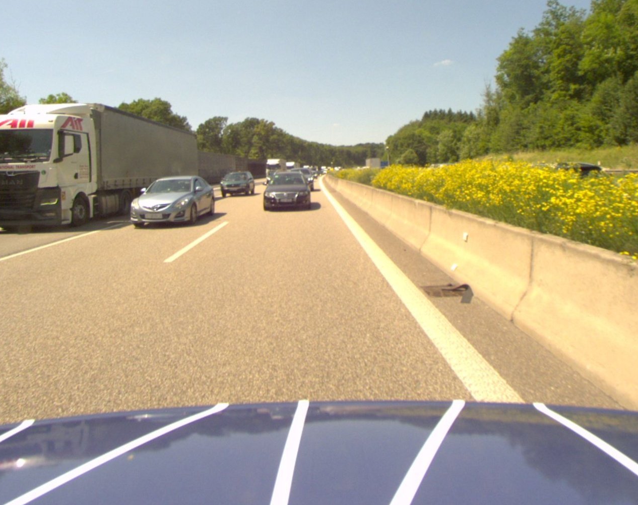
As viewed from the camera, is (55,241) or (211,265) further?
(55,241)

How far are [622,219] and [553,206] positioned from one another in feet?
3.72

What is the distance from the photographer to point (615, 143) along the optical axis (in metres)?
42.1

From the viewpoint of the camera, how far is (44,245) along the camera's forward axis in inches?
442

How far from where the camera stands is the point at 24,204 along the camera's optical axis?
41.3 feet

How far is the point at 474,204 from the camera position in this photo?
6330 millimetres

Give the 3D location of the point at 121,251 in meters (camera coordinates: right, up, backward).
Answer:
(-4.32, 0.07, -10.01)

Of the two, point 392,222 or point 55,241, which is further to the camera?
point 55,241

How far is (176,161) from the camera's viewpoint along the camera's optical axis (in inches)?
929

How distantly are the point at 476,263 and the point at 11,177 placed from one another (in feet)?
41.4

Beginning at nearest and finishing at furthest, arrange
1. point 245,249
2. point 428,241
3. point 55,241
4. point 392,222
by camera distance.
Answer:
point 428,241 < point 245,249 < point 392,222 < point 55,241

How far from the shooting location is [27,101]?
35.5 meters

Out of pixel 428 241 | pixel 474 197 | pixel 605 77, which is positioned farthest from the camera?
pixel 605 77

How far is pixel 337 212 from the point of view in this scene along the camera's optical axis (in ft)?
54.8

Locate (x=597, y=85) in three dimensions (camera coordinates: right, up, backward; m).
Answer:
(29.11, 17.48, -46.54)

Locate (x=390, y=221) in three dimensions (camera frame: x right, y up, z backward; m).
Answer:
(1.70, 0.81, -11.15)

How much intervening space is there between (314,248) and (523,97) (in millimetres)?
65389

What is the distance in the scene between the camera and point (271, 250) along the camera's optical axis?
374 inches

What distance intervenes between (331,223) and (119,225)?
720cm

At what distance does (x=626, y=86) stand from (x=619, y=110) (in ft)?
9.18

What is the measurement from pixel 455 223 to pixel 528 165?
5123 centimetres

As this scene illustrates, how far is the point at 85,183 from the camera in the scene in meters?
14.2

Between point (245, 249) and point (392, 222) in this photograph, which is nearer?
point (245, 249)
